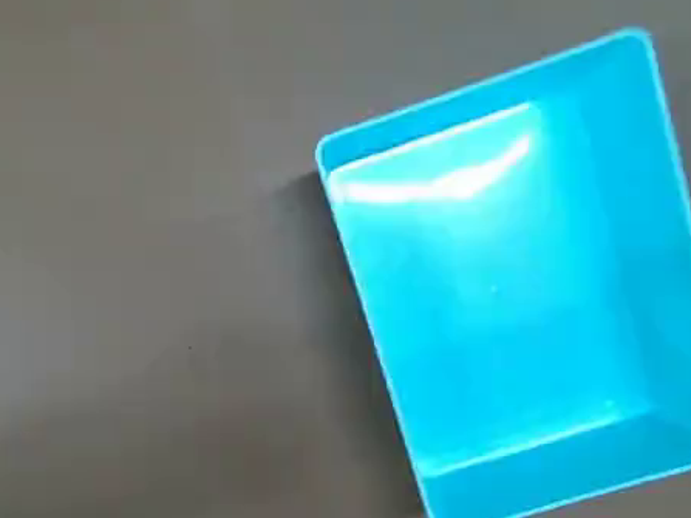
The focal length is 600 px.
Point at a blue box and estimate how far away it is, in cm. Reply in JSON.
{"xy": [513, 217], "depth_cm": 51.7}
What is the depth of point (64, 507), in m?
0.581
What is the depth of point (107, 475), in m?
0.573
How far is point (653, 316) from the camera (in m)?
0.502
